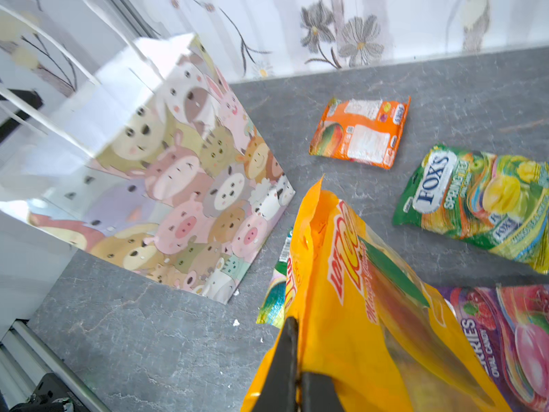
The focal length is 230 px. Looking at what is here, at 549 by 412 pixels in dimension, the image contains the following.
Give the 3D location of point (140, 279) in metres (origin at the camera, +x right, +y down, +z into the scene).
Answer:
(-0.258, 0.134, 0.493)

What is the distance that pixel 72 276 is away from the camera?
0.594 metres

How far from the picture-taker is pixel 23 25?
54.0cm

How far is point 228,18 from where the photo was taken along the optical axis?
0.585 m

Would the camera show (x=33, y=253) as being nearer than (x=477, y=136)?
No

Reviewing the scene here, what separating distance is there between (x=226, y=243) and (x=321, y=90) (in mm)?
390

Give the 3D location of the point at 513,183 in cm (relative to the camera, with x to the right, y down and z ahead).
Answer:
(28.1, -2.5, 24.5)

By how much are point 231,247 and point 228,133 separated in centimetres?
16.2

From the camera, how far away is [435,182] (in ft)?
0.953

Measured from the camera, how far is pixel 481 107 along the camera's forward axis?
0.339 metres

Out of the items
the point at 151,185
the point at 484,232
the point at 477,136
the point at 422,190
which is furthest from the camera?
the point at 477,136

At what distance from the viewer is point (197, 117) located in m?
0.226

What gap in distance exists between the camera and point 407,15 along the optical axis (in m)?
0.422

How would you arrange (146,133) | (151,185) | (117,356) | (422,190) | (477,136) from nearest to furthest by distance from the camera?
(146,133) < (151,185) < (422,190) < (477,136) < (117,356)

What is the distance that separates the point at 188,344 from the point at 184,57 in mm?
368

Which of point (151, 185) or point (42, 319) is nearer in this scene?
point (151, 185)

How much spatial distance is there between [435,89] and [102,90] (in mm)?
512

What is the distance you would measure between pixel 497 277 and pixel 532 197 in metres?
0.094

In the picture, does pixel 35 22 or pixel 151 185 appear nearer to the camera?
pixel 151 185

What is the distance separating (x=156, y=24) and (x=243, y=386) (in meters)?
0.847

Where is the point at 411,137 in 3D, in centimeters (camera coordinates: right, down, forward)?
(23.3, -10.9, 37.1)

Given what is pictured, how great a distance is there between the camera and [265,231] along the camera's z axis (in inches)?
15.38

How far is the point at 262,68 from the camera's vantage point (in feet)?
2.189
